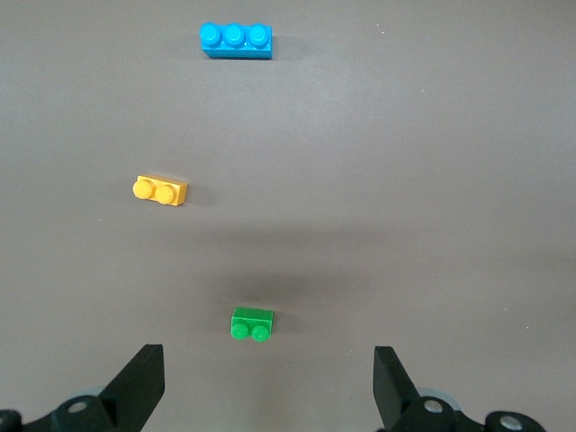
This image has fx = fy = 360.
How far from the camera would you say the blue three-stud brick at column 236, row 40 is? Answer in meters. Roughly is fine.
0.47 meters.

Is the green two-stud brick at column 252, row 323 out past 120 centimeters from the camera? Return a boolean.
False

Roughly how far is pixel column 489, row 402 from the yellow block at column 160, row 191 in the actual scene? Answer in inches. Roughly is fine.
26 inches.

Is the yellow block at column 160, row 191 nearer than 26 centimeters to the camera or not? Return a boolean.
False

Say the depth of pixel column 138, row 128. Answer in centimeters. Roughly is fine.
54 centimeters.

